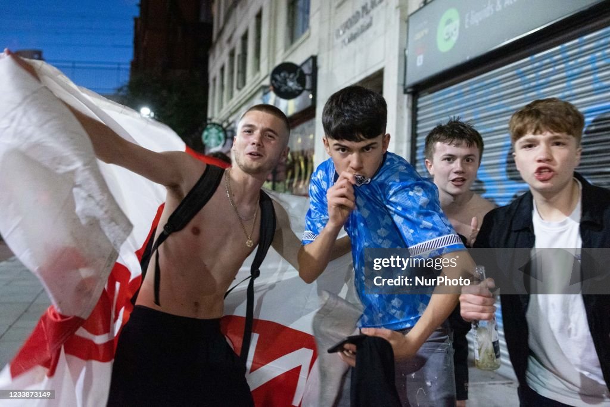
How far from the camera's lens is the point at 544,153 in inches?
79.5

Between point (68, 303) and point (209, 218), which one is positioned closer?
point (68, 303)

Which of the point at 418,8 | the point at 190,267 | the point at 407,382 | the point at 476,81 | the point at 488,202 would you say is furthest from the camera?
the point at 418,8

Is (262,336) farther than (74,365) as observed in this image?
Yes

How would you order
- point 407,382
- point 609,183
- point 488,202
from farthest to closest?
point 609,183
point 488,202
point 407,382

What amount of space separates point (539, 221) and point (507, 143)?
3665 millimetres

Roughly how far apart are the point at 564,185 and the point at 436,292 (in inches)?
30.5

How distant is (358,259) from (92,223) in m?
1.03

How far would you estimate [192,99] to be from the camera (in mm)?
30031

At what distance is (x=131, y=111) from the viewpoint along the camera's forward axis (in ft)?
9.37

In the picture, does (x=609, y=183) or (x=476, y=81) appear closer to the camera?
(x=609, y=183)

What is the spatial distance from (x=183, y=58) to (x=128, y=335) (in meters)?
40.5

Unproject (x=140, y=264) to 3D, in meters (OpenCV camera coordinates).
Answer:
(-0.87, 0.32, 2.61)

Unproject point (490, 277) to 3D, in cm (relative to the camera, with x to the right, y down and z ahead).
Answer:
(82, 33, 219)

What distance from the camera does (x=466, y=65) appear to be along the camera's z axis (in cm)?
620

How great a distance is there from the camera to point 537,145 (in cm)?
206

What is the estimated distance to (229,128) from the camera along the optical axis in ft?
74.8

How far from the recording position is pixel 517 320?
2.14 metres

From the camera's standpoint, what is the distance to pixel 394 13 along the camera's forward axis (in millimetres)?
7902

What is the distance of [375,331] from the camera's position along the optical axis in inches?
66.5

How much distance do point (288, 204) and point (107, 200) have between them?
1632 millimetres

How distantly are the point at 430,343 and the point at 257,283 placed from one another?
1.36 m

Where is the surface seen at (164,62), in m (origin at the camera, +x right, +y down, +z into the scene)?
(-12.16, -12.13, 42.53)
